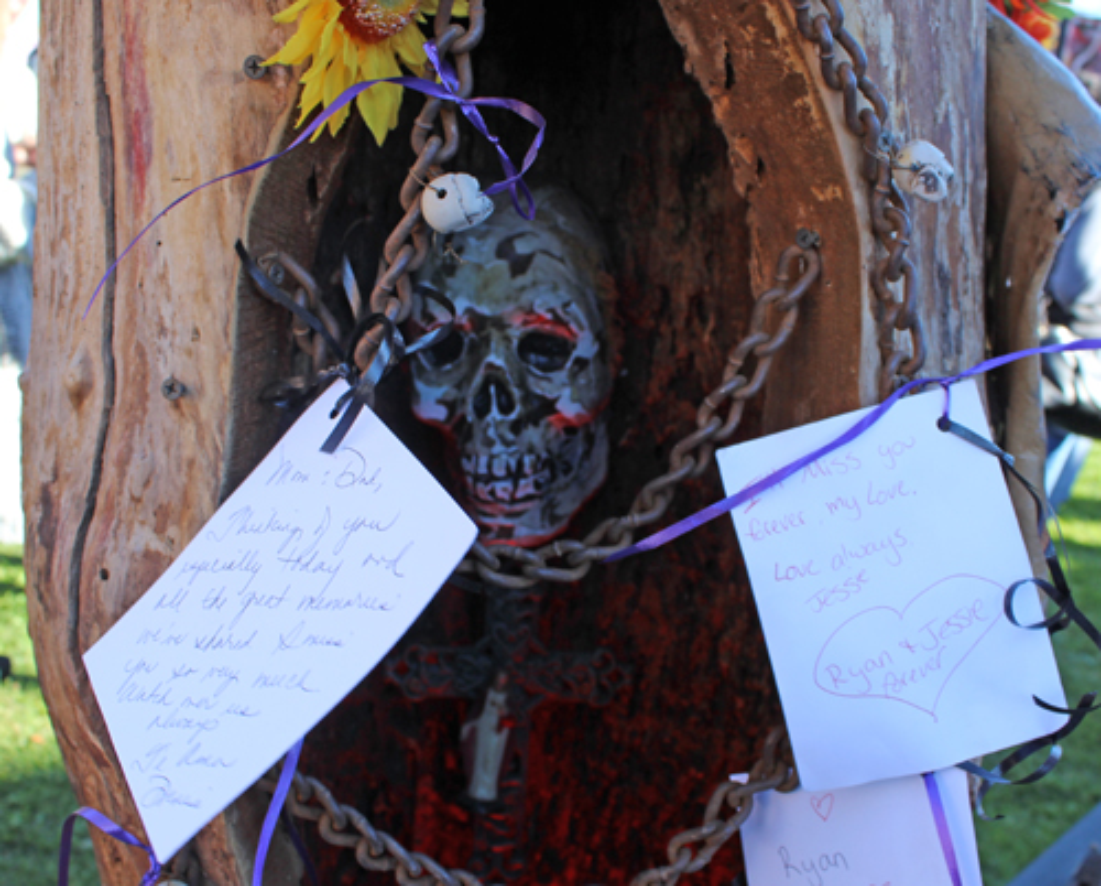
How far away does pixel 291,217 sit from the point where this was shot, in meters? About 0.467 m.
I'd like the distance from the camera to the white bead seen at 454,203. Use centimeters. About 42.8 cm.
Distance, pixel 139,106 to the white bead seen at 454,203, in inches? About 4.9 in.
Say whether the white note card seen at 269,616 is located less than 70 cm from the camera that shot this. Yep.
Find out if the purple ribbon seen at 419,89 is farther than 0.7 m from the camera Nope.
